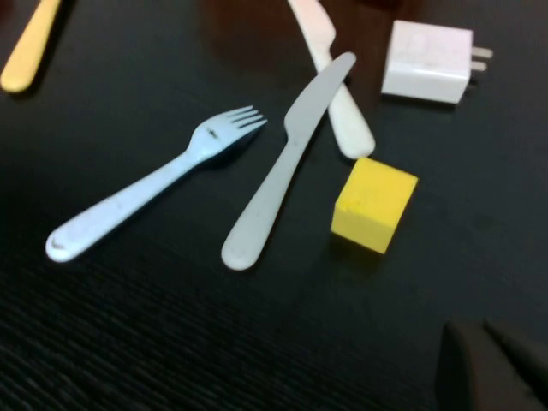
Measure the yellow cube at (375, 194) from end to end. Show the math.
Real span ≈ 4.7 cm
Opposite edges: (354, 241), (388, 166)
Span in pixels = √((388 − 354)² + (241 − 166)²) = 82 px
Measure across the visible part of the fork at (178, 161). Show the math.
Real span ≈ 15.6 cm
Opposite edges: (47, 254), (253, 109)
Span in pixels = √((253 − 47)² + (254 − 109)²) = 252 px
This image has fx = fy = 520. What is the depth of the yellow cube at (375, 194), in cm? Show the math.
Distance = focal length × real span ÷ span in pixels = 520 × 4.7 ÷ 82 = 29.8 cm
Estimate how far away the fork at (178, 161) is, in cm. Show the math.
Distance = focal length × real span ÷ span in pixels = 520 × 15.6 ÷ 252 = 32.2 cm
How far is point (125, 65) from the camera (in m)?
0.362
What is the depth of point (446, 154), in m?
0.333
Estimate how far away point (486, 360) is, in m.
0.095
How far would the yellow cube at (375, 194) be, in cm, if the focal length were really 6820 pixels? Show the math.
Distance = focal length × real span ÷ span in pixels = 6820 × 4.7 ÷ 82 = 390.9 cm
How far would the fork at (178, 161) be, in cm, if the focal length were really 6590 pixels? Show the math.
Distance = focal length × real span ÷ span in pixels = 6590 × 15.6 ÷ 252 = 408.0 cm
